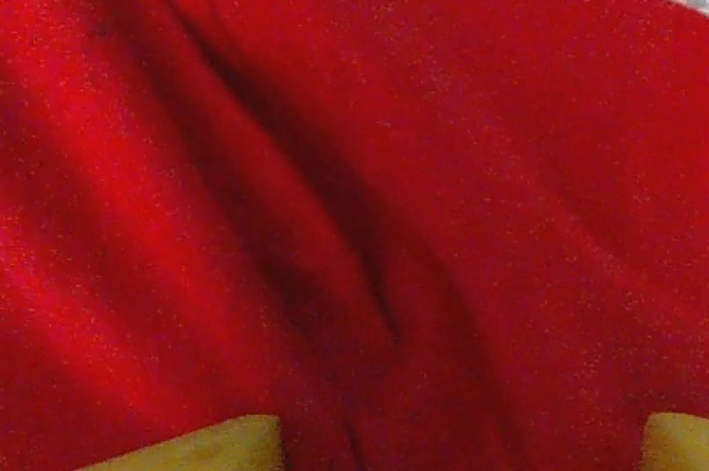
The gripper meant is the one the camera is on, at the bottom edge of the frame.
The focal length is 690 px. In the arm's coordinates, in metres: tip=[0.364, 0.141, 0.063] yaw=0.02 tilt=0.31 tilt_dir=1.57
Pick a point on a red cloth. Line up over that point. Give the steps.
Red cloth: at (252, 137)
Where the gripper would land: (462, 400)
Offset right in the image ≈ -0.033 m
Offset up in the image ≈ 0.041 m
Image right, in the arm's axes = (cos(yaw), sin(yaw)) = (cos(0.02), sin(0.02)) = (1.000, 0.020)
Image up, in the arm's axes = (-sin(yaw), cos(yaw)) = (-0.020, 1.000)
Move = offset right × image right + offset up × image up = -0.033 × (1.000, 0.020) + 0.041 × (-0.020, 1.000) = (-0.034, 0.040) m
New position = tip + move = (0.364, 0.141) + (-0.034, 0.040) = (0.330, 0.181) m
Distance to move = √((-0.034)² + 0.040²) = 0.052 m
Lined up before moving (within 0.02 m)? 0.052 ≥ 0.02, so no
